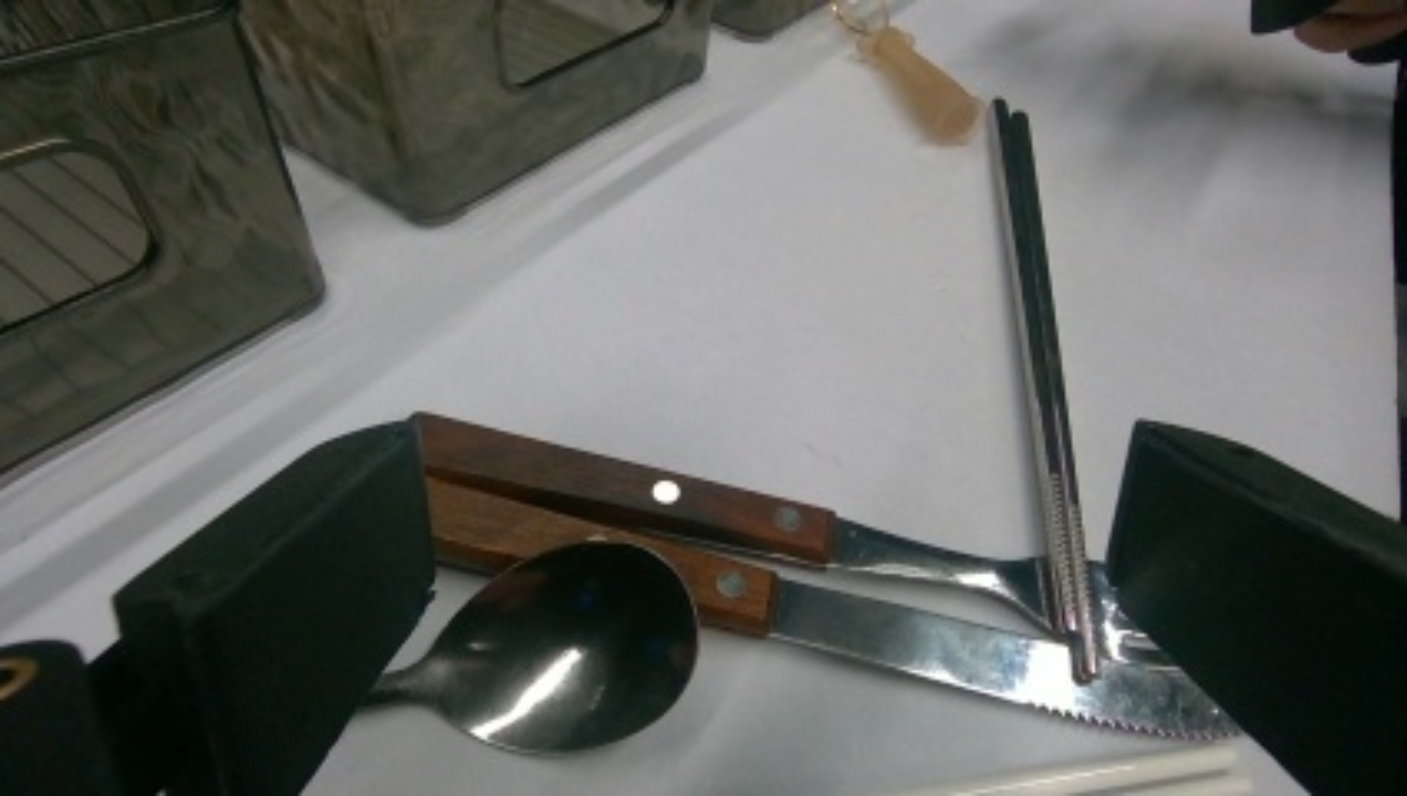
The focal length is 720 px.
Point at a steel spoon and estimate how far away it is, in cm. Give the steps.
Position in the image: (565, 648)
Edge pixels: (476, 738), (668, 564)
Apparent size = sqrt((668 - 476)**2 + (738 - 564)**2) = 259 px
Actual size ~ 4.5 cm
Distance from the camera = focal length * actual size / apparent size = 720 * 4.5 / 259 = 12.5 cm
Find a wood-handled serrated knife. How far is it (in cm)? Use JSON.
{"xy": [997, 661], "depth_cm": 14.4}
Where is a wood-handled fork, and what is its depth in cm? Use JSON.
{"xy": [632, 489], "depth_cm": 15.5}
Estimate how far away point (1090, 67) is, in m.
0.35
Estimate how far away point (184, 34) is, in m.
0.13
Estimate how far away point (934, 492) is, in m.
0.17
